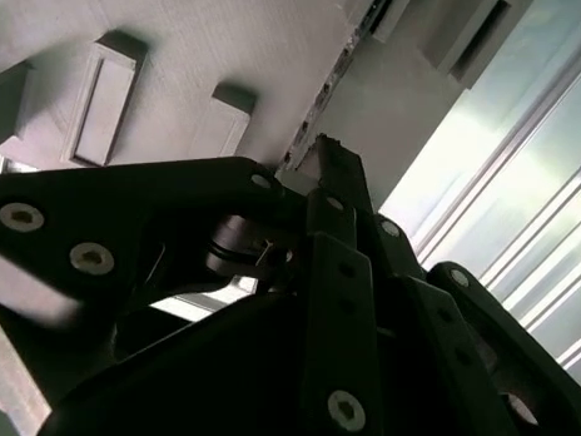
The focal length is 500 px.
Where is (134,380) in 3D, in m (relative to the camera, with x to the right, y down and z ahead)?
(-0.020, 0.021, 0.066)

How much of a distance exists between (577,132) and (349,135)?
100 mm

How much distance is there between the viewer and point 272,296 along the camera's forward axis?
91mm

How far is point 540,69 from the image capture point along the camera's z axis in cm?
19.8

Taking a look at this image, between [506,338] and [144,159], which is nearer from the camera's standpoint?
[506,338]

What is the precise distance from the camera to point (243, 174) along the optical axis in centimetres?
11.6

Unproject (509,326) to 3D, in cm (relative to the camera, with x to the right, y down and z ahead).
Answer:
(5.0, 2.5, 11.4)

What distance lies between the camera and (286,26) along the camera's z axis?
18.7 centimetres

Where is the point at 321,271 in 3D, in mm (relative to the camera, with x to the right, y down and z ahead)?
(6, 10, 92)

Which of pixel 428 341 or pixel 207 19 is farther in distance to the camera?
pixel 207 19

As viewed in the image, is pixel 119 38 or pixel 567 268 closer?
pixel 119 38

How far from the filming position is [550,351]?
288mm

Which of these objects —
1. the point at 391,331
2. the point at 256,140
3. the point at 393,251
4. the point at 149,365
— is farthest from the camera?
the point at 256,140

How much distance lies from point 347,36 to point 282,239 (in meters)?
0.106

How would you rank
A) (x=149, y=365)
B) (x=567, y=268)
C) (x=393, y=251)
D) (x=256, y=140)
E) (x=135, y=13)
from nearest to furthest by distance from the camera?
(x=149, y=365) → (x=393, y=251) → (x=135, y=13) → (x=256, y=140) → (x=567, y=268)

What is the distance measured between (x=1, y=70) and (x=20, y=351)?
171mm

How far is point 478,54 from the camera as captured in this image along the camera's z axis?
16.5 centimetres

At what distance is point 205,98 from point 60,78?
2.35 inches

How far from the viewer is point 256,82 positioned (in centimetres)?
19.9

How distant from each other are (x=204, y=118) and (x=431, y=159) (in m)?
0.101

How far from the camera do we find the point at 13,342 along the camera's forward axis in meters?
0.071

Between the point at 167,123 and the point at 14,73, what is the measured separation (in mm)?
61

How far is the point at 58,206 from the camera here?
8.3cm
